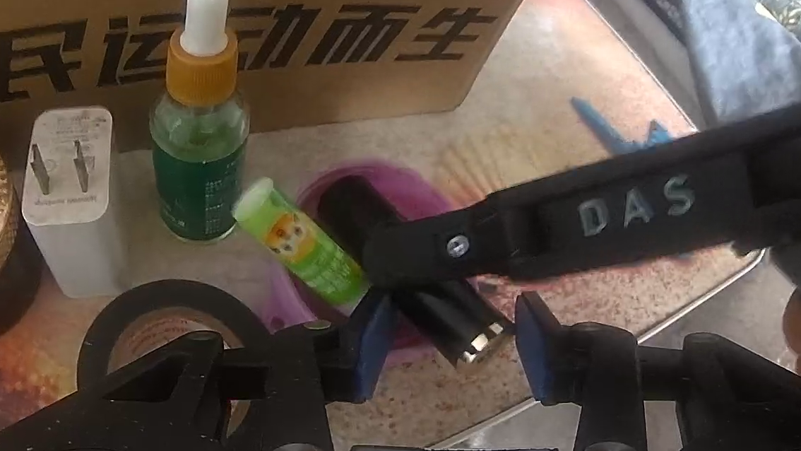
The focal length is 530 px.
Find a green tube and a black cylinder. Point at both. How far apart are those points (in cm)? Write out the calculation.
Green tube: at (305, 244), depth ≈ 14.5 cm
Black cylinder: at (446, 314), depth ≈ 14.2 cm
Gap in the image plane ≈ 4.4 cm
Depth gap = 14.5 - 14.2 = 0.3 cm
Straight-line distance = sqrt(gap in the image plane^2 + depth gap^2) = sqrt(4.4^2 + 0.3^2) = 4.4 cm
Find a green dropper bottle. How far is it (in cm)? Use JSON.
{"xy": [199, 152], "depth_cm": 13.7}
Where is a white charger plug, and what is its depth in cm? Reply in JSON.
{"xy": [73, 201], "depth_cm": 11.5}
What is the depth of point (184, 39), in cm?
11.8
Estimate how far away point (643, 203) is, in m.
0.083
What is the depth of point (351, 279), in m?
0.152
